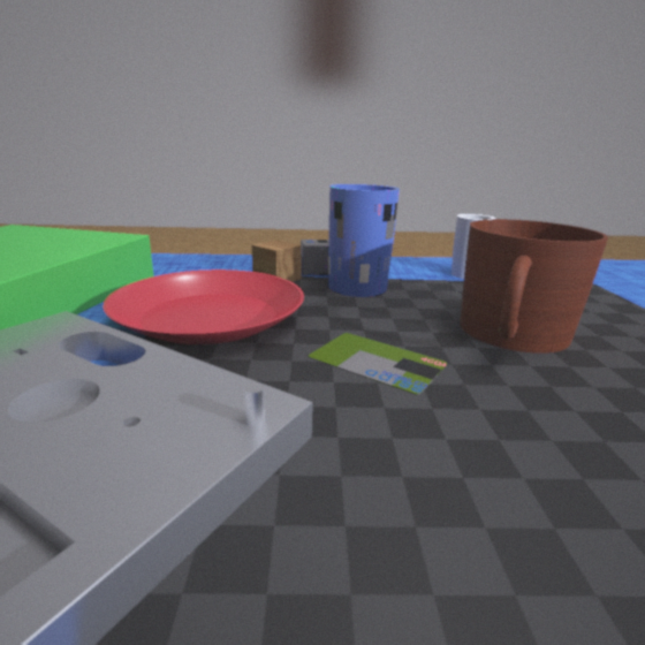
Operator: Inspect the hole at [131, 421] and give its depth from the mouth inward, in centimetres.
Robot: 0.4
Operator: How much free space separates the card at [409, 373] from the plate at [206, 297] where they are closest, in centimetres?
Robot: 3.5
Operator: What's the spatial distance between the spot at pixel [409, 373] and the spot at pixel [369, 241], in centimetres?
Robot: 16.8
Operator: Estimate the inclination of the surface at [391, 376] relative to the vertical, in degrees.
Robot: 90
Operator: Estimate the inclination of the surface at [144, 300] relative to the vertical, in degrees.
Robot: 55
